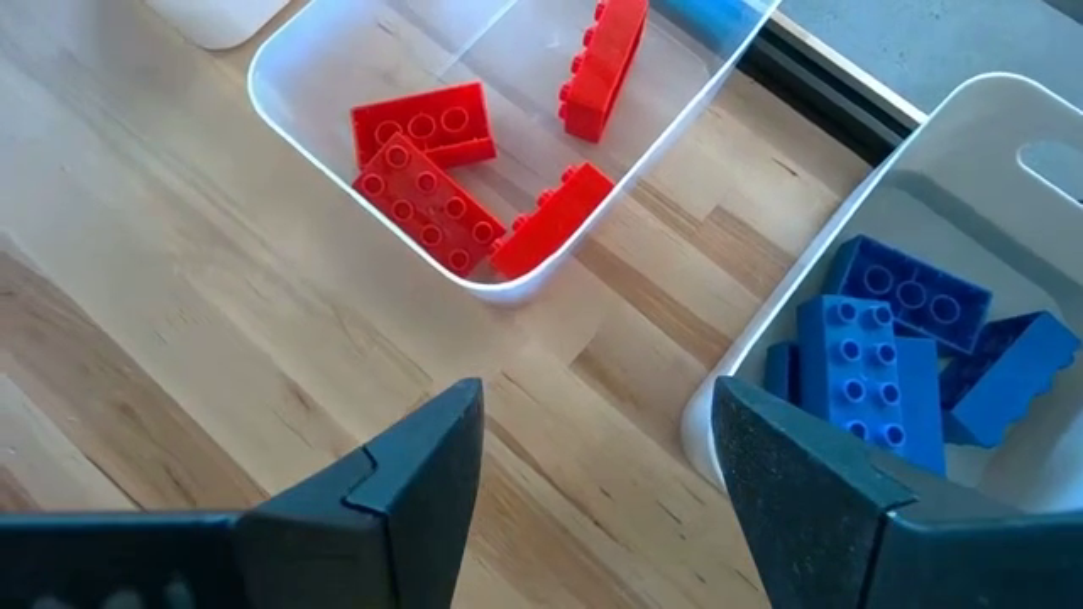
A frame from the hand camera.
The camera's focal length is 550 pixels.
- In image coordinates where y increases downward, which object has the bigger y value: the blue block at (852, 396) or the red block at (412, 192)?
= the blue block
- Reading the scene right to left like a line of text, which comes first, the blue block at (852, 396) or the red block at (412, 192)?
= the blue block
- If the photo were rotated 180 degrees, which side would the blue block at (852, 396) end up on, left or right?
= left
